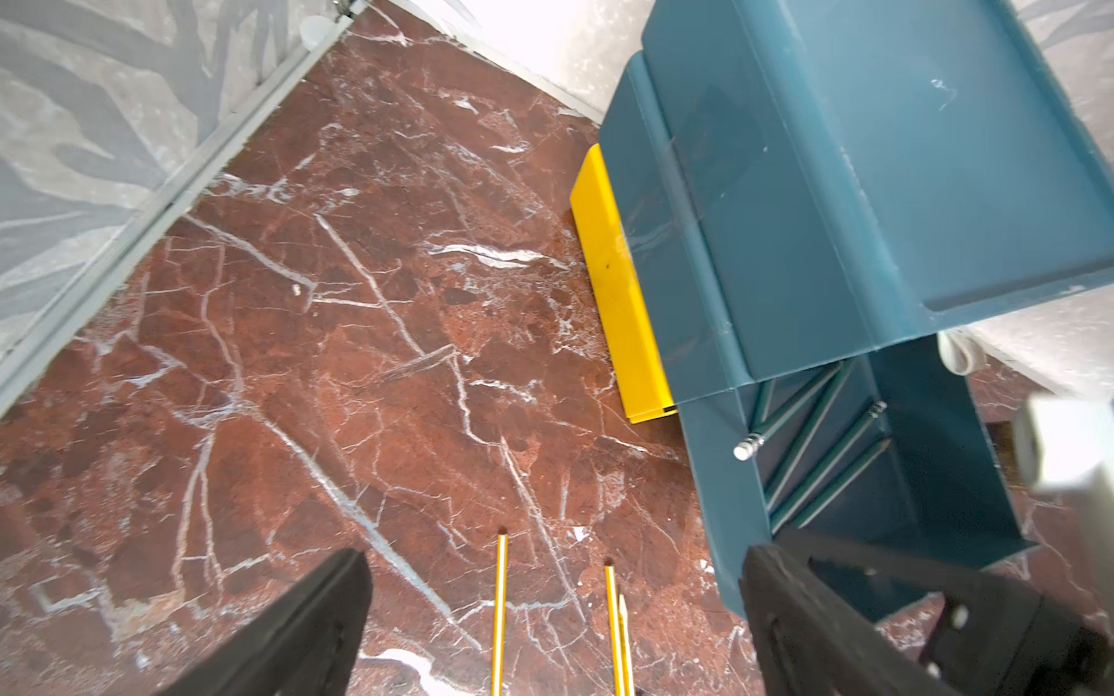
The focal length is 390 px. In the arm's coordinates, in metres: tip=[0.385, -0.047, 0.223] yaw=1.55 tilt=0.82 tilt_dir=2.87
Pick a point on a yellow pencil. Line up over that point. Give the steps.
Yellow pencil: at (501, 578)
Where the gripper would land: (479, 511)
Offset right in the image: about 0.018 m
Offset up in the image: about -0.043 m
Image right, in the arm's axes = (cos(yaw), sin(yaw)) = (cos(1.55), sin(1.55)) = (0.021, 1.000)
Image up, in the arm's axes = (-sin(yaw), cos(yaw)) = (-1.000, 0.021)
Move = offset right * image right + offset up * image up = 0.018 * (0.021, 1.000) + (-0.043) * (-1.000, 0.021) = (0.043, 0.017) m
Goal = tip + move = (0.385, -0.047) + (0.043, 0.017) = (0.428, -0.030) m
Length of the move = sqrt(0.043^2 + 0.017^2) = 0.046 m
Already lined up (within 0.02 m)? 0.046 >= 0.02, so no
